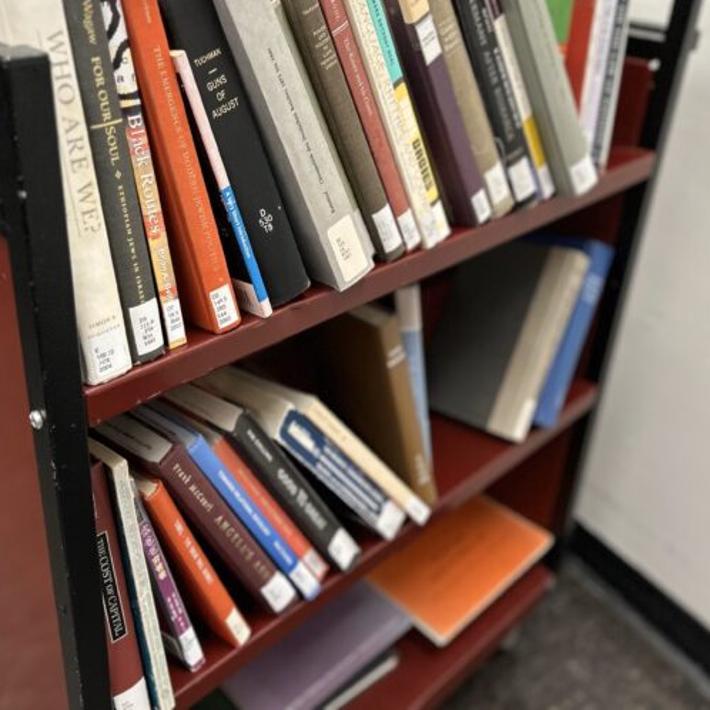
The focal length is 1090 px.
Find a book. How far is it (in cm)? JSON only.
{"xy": [83, 204], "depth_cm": 66.5}
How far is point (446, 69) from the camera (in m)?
0.867
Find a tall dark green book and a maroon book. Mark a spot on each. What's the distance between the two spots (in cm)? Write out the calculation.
Tall dark green book: pixel (114, 168), depth ≈ 68.0 cm
Maroon book: pixel (117, 603), depth ≈ 77.9 cm
Offset across the image ≈ 29.9 cm
Depth offset = 77.9 - 68.0 = 9.9 cm
Distance = √(offset across the image² + depth offset²) = √(29.9² + 9.9²) = 31.5 cm
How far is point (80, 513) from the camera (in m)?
0.709
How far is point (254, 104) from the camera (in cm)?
74.4
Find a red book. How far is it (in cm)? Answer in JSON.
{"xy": [367, 109], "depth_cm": 81.3}
